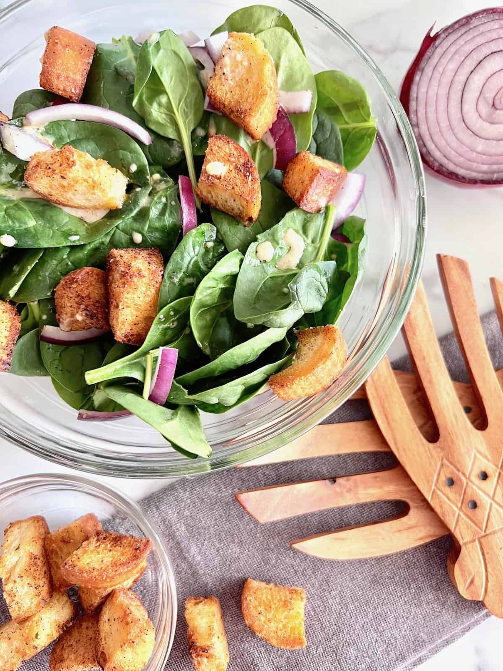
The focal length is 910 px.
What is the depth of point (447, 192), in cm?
48.1
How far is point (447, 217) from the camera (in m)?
0.481
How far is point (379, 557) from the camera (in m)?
0.479
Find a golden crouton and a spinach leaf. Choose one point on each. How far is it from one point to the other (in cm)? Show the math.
Golden crouton: pixel (245, 84), depth ≈ 37.2 cm
Spinach leaf: pixel (348, 114), depth ≈ 40.4 cm
Gap across the image ≈ 4.6 cm
Depth gap = 40.4 − 37.2 = 3.2 cm
Distance = √(gap across the image² + depth gap²) = √(4.6² + 3.2²) = 5.6 cm
